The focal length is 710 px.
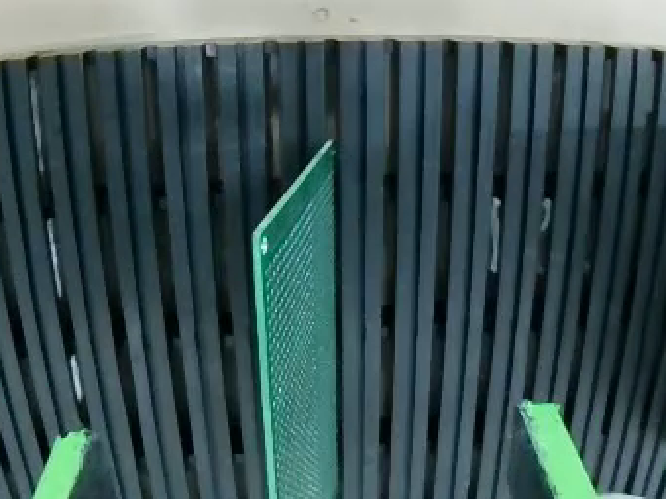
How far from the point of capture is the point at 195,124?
182 millimetres

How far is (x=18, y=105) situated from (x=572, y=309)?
0.566ft

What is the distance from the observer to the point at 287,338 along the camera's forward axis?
151 millimetres

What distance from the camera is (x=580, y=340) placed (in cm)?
22.0

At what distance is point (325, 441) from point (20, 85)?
133 mm

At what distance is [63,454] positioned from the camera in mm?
120

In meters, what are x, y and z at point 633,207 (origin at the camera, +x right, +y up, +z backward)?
(0.091, 0.013, -0.203)

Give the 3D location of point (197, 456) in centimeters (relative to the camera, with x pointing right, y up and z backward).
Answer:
(-4.3, -6.5, -21.6)

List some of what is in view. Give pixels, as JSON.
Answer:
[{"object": "green board", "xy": [295, 334]}]

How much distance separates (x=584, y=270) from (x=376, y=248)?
0.066 meters

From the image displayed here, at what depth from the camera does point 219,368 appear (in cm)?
20.6

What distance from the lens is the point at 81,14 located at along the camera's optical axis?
0.620ft

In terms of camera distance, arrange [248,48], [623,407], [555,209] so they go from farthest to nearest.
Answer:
1. [623,407]
2. [555,209]
3. [248,48]

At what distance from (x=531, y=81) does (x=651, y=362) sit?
105 mm

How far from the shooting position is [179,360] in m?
0.208

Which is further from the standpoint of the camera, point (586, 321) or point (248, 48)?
point (586, 321)

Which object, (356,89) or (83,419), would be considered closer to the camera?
(356,89)

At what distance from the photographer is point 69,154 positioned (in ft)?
0.600
